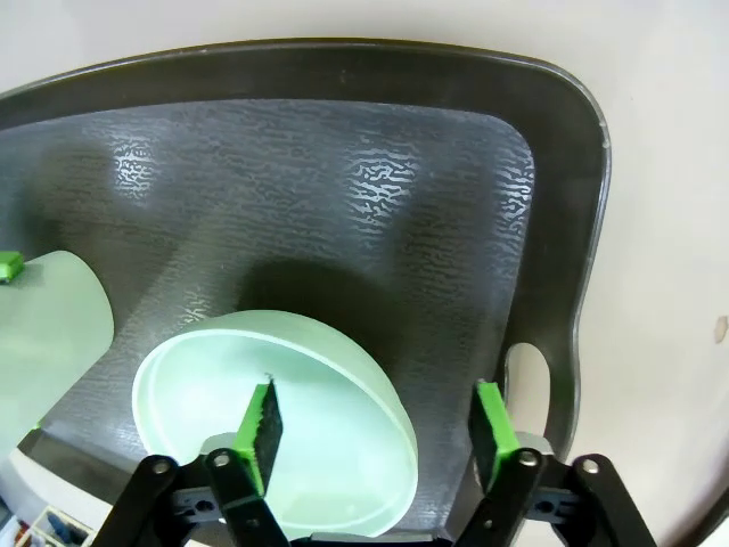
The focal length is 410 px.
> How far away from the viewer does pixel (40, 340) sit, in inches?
5.5 inches
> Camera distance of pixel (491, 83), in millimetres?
116 millimetres
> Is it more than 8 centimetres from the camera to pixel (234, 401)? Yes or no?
yes
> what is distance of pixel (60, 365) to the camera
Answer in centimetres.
15.4 centimetres
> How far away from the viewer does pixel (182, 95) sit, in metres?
0.144 metres
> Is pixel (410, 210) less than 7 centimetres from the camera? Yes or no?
no
